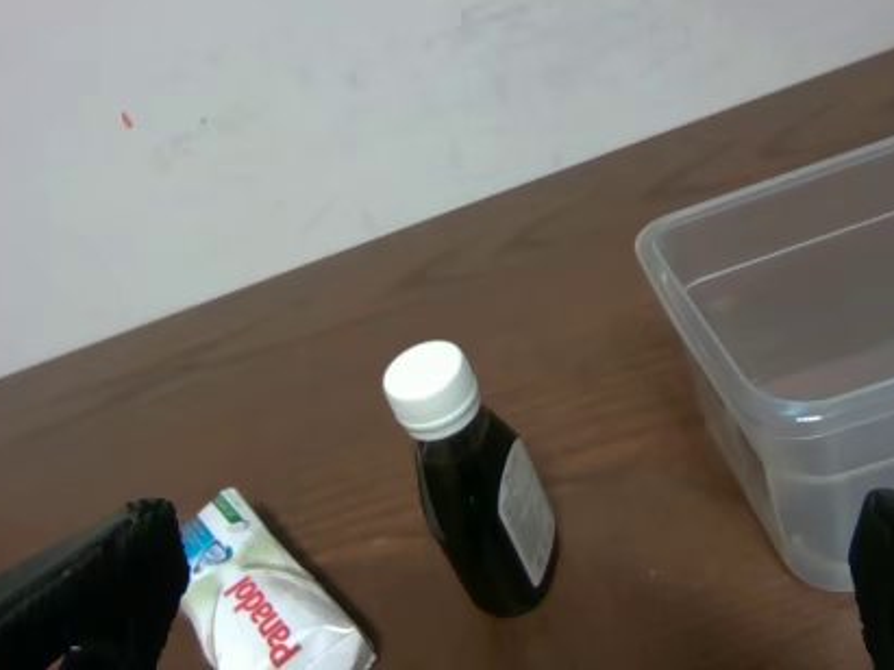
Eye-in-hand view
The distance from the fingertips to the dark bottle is 16.5 cm.
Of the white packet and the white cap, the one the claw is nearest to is the white cap.
